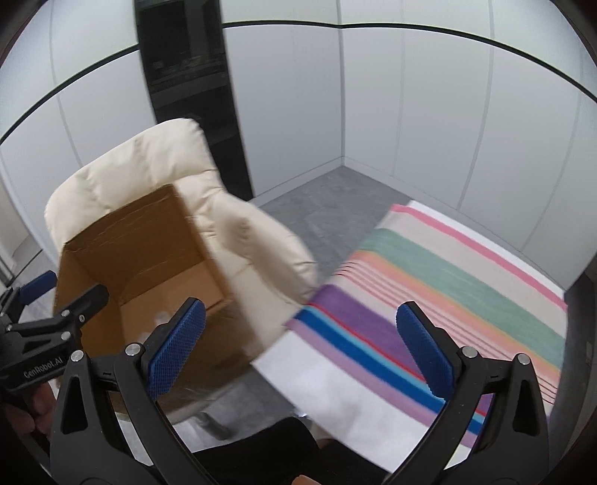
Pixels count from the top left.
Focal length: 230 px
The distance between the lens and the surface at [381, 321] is 0.341 meters.
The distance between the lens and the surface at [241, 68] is 0.826 meters.
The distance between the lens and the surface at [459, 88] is 0.712 meters.
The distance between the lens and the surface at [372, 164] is 1.436 meters.
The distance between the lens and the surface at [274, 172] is 1.299 meters.
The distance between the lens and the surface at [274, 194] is 1.388 meters.
